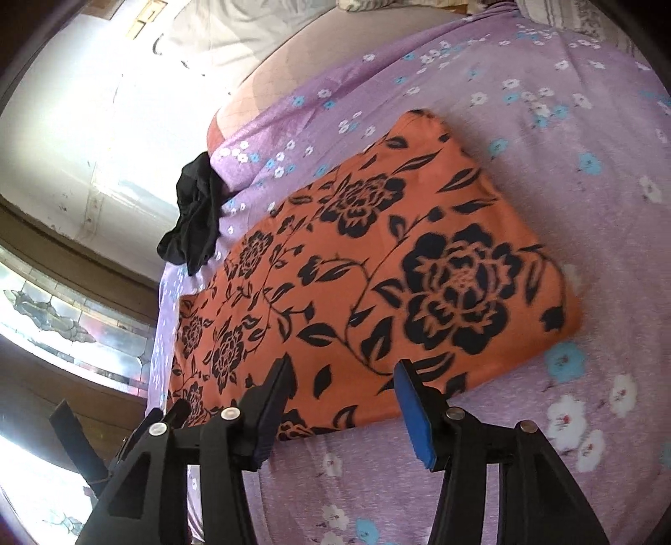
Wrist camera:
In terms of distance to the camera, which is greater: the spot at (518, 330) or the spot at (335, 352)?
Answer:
The spot at (335, 352)
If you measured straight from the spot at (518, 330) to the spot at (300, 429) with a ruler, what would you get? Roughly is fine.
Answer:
About 145 millimeters
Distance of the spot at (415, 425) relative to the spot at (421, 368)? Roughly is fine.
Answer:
About 49 millimeters
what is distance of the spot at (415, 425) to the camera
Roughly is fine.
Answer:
About 80 millimeters
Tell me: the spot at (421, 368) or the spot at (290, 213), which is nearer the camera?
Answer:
The spot at (421, 368)
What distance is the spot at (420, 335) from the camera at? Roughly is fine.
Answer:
About 133 millimeters
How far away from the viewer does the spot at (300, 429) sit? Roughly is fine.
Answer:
About 157 millimeters
